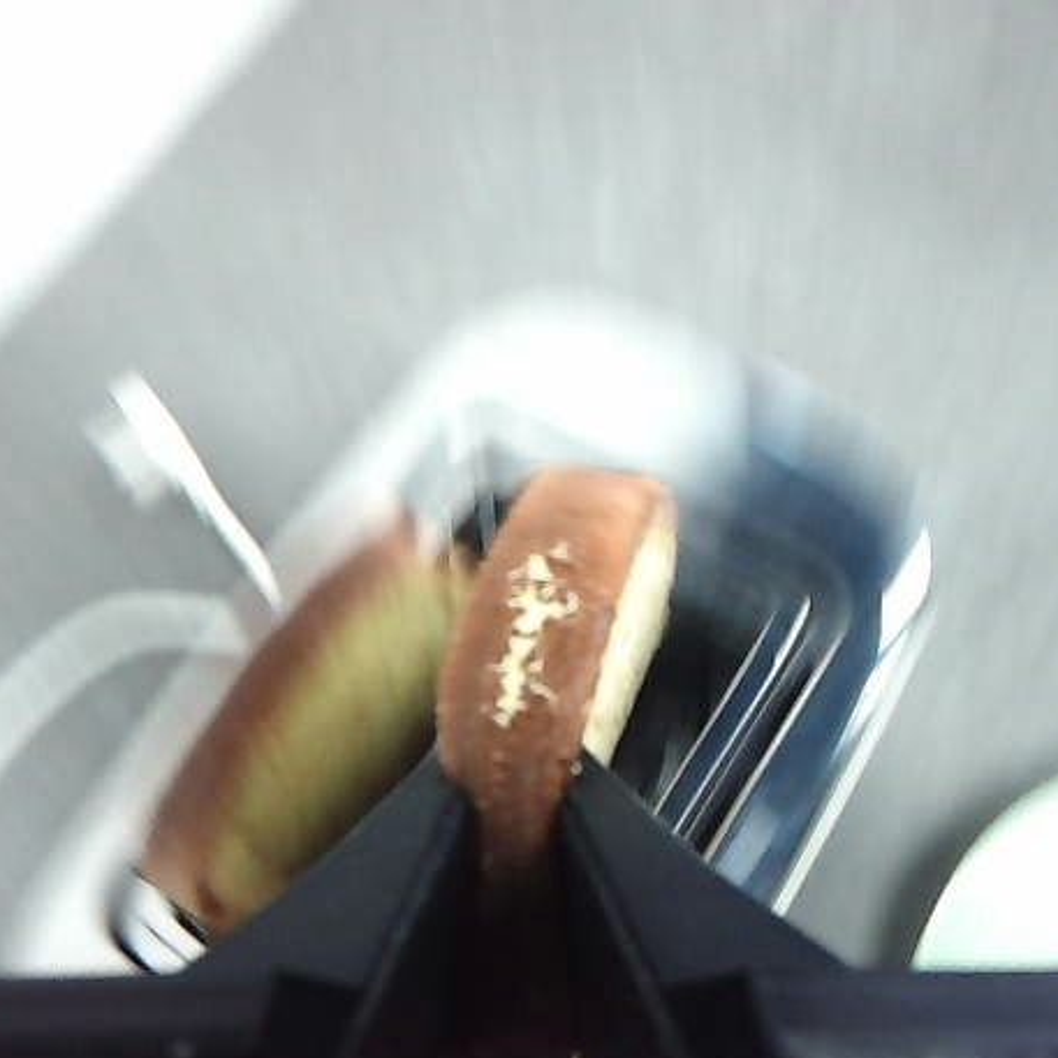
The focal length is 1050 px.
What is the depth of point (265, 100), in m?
0.684
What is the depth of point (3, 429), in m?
0.610
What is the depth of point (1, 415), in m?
0.615
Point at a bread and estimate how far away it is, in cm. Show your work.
Pixel: (320, 723)
Edges: (176, 901), (458, 555)
Size in the image = √((458 − 176)² + (901 − 555)²) = 446 px
Real size ≈ 12.0 cm
Depth = focal length × real size ÷ size in the image = 1050 × 12.0 ÷ 446 = 28.3 cm
